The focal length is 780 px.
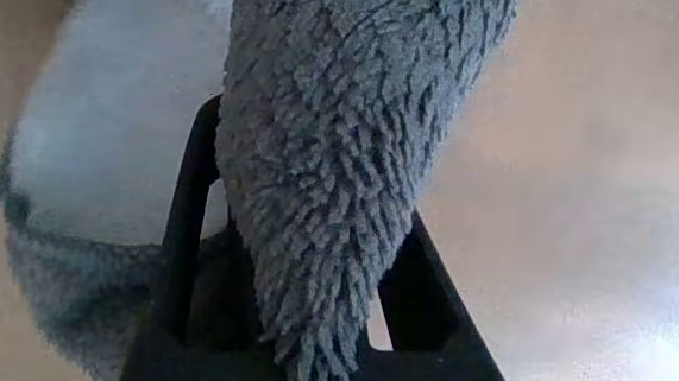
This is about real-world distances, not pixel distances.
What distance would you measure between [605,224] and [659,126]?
0.052 meters

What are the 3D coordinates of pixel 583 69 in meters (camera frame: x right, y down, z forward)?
(0.099, -0.051, 0.342)

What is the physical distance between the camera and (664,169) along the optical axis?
1.319 ft

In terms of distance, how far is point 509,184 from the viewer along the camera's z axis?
13.67 inches

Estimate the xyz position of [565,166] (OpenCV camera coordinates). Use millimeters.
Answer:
(97, -11, 362)

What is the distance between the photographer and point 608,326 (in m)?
0.435

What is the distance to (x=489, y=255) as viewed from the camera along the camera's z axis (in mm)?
360

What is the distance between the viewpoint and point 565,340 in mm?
419

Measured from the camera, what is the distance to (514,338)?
397mm

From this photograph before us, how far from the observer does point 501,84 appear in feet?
1.050

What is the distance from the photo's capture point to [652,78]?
1.208 ft

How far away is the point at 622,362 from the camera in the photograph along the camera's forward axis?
0.458m

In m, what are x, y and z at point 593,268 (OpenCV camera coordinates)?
(0.121, 0.038, 0.406)
